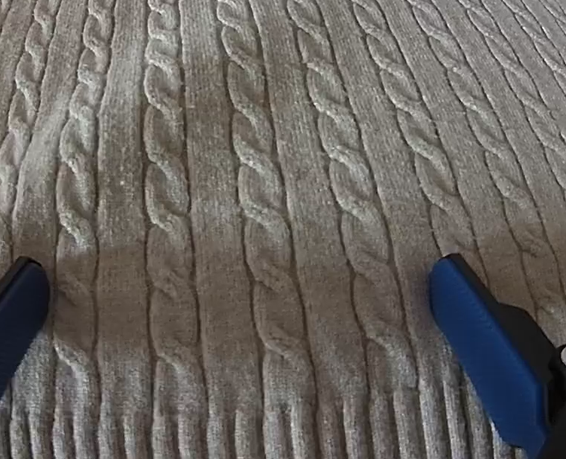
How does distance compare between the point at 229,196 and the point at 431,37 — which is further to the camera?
the point at 431,37

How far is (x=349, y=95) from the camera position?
150 millimetres

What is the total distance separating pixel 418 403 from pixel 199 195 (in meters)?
0.083

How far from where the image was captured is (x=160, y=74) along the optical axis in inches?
5.74

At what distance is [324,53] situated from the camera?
15.6 centimetres

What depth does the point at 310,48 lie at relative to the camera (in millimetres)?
156

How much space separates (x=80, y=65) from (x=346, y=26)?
0.102 meters

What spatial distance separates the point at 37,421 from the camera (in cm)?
9.8

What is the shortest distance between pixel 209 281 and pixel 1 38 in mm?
132

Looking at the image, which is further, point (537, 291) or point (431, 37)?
point (431, 37)

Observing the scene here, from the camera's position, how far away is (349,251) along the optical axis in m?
0.125

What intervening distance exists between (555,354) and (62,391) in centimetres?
11.1

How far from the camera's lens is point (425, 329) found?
4.62 inches

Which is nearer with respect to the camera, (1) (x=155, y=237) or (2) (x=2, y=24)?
(1) (x=155, y=237)

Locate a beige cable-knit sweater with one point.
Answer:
[244,69]

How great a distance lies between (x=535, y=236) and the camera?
13.1cm

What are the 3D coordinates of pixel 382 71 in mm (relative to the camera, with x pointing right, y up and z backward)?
(37, 56, -155)

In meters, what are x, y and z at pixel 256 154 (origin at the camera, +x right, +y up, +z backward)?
(-0.008, 0.022, -0.135)
